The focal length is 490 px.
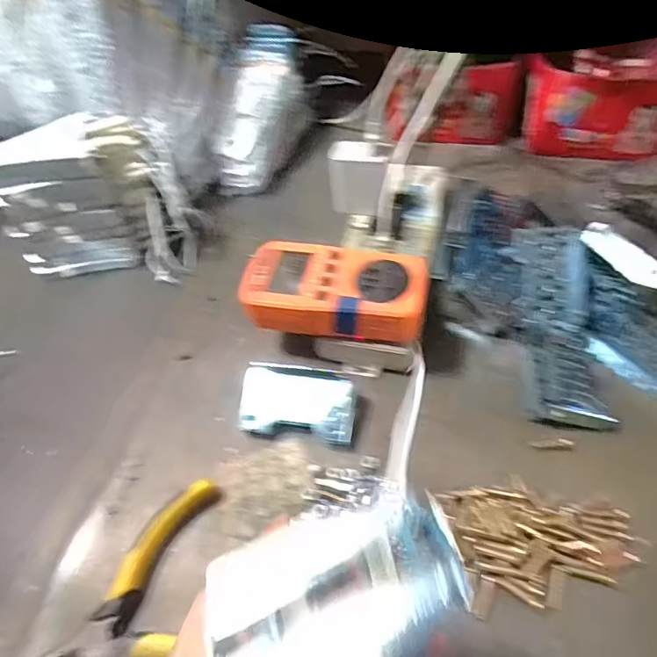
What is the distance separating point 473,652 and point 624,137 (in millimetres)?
480

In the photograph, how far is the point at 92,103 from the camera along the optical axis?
1.426 ft

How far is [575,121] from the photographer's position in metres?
0.494

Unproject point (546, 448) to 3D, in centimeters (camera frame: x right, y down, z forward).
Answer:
(14.6, 8.0, 33.2)

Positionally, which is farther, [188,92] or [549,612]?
[188,92]

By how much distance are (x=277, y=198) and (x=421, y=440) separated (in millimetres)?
322

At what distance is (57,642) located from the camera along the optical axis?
0.913ft

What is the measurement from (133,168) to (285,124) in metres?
0.182

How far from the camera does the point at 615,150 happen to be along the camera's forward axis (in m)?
0.505

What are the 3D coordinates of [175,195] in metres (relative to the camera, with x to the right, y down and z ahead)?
(-0.136, -0.118, 0.439)

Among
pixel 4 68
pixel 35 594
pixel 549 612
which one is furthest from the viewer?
pixel 4 68

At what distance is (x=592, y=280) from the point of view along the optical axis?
368 millimetres

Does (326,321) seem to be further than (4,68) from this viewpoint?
No

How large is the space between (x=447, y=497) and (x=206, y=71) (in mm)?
466

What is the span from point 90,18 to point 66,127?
0.506ft

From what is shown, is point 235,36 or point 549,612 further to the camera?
point 235,36

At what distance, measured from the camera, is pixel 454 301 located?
1.354ft

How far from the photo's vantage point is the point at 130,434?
36.3 centimetres

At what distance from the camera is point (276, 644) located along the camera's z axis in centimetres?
13.7

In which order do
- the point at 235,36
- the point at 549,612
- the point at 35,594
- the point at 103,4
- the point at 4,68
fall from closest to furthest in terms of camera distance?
the point at 549,612 → the point at 35,594 → the point at 103,4 → the point at 4,68 → the point at 235,36

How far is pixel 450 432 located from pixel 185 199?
314mm

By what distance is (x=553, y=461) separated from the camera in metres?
0.325

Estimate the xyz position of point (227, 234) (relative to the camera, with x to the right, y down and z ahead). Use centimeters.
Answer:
(-10.0, -9.2, 48.7)
